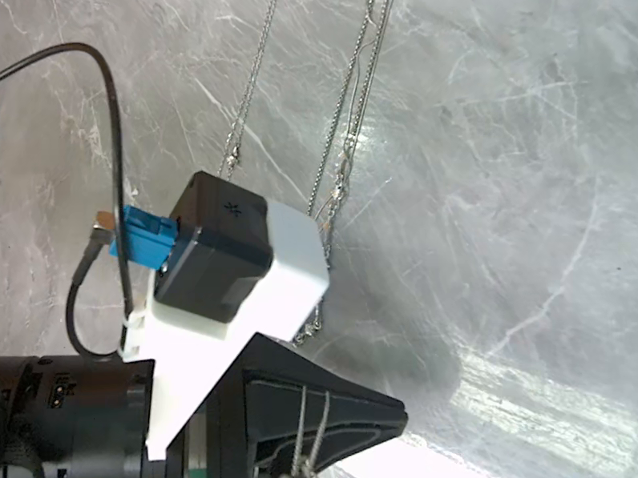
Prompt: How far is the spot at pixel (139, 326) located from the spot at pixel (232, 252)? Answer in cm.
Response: 6.2cm

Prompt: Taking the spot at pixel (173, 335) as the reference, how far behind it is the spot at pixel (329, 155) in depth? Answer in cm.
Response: 13.6cm

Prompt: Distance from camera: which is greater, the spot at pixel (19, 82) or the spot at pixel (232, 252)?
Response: The spot at pixel (19, 82)

